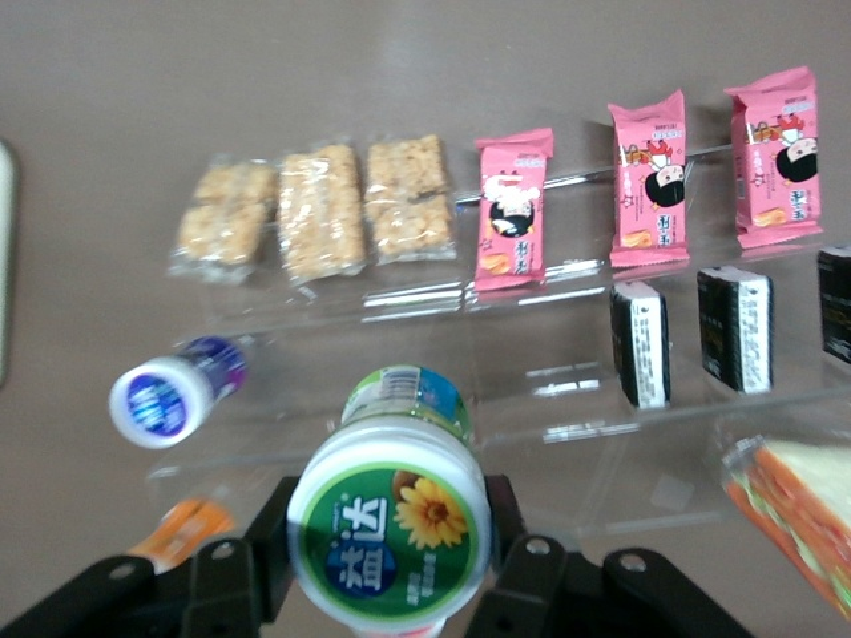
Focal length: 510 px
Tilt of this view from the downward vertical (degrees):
12 deg
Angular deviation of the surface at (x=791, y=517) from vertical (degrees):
18 deg
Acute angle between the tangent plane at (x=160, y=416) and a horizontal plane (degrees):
3 deg
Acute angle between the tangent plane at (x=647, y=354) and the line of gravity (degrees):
85 deg
